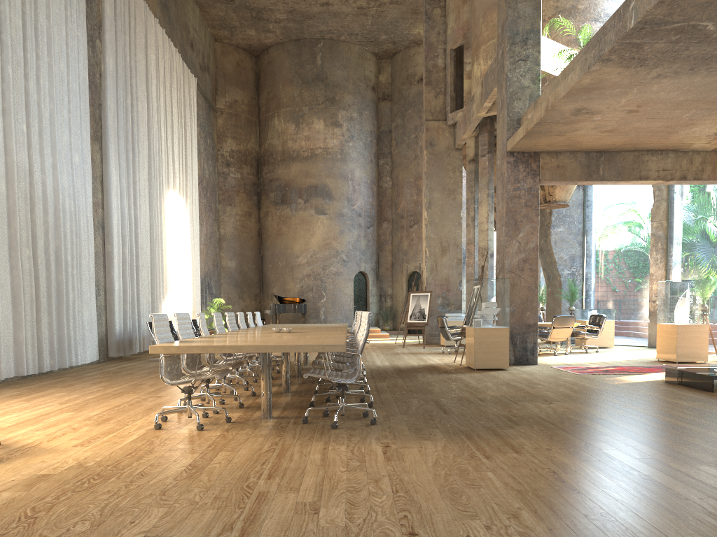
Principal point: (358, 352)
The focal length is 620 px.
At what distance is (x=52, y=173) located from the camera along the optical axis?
10358 millimetres

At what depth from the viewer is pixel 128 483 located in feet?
12.2

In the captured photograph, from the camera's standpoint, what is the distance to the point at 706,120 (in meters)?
9.28

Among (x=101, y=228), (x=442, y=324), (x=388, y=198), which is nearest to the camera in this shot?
(x=101, y=228)

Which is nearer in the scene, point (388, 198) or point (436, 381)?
point (436, 381)

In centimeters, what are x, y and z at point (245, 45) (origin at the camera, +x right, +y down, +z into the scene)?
(-449, -1217, 2445)

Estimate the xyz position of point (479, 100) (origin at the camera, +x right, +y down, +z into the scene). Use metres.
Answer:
(2.85, -5.94, 14.53)

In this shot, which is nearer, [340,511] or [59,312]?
[340,511]

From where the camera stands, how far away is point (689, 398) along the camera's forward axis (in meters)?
6.98

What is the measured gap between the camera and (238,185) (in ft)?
81.6

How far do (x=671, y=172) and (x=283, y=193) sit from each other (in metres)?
16.3

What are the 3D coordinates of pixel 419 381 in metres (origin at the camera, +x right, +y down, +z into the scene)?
(0.88, 0.43, 8.89)

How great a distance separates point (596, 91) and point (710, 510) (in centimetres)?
654

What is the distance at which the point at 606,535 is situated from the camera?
2.81m

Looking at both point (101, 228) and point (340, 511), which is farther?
point (101, 228)

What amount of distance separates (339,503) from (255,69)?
25808 millimetres

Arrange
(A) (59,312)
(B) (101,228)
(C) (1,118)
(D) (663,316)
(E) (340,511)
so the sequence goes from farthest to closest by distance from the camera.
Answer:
(D) (663,316) → (B) (101,228) → (A) (59,312) → (C) (1,118) → (E) (340,511)

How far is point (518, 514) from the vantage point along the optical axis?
10.2 ft

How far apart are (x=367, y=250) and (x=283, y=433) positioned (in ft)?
68.0

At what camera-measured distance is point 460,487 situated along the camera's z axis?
3.60 m

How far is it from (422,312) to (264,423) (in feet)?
36.8

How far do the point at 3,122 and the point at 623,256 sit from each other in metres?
31.3

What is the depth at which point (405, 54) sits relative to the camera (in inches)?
980
